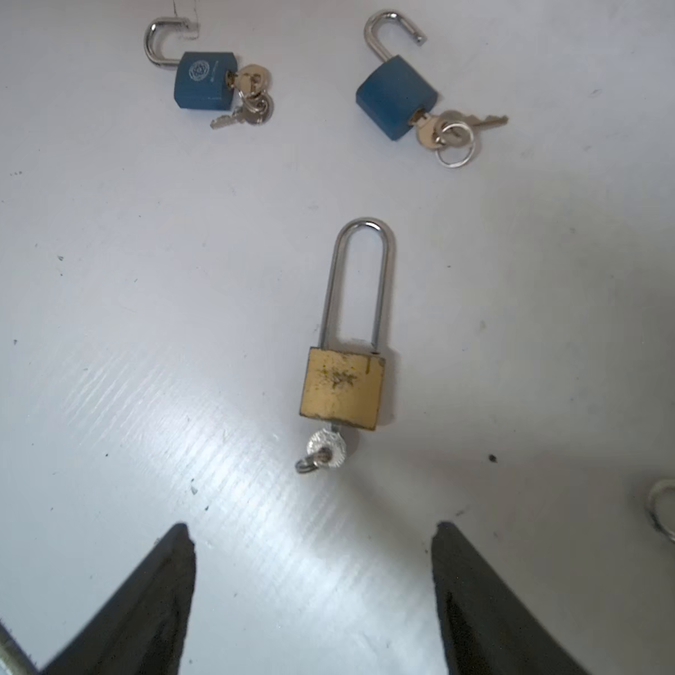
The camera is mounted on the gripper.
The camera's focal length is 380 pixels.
**Question:** From the camera's view, which side of the brass padlock at 342,381 faces away from the blue padlock at 204,68, left or right, so a sideways reach there won't hit the blue padlock at 204,68?
**Answer:** Right.

**Question:** If the frame were rotated by one half-turn, where would the blue padlock at 204,68 sit relative to the shackle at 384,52, right or left?
**Answer:** Right.

